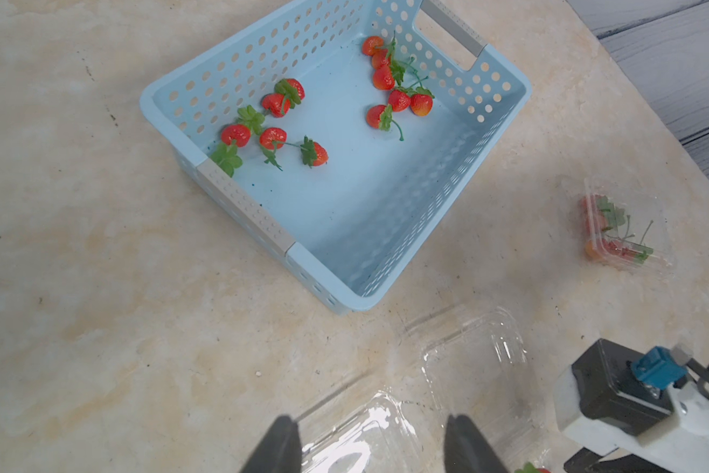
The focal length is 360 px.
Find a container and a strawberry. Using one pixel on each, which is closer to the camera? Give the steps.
Container: pixel (621, 215), depth: about 42.6 cm
Strawberry: pixel (237, 132), depth: about 32.5 cm
Compare the depths: 32.5 < 42.6
Closer to the camera: strawberry
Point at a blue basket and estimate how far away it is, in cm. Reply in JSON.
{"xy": [345, 220], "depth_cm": 33.7}
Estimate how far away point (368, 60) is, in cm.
42.5
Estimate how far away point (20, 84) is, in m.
0.30
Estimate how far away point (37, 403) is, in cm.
23.2
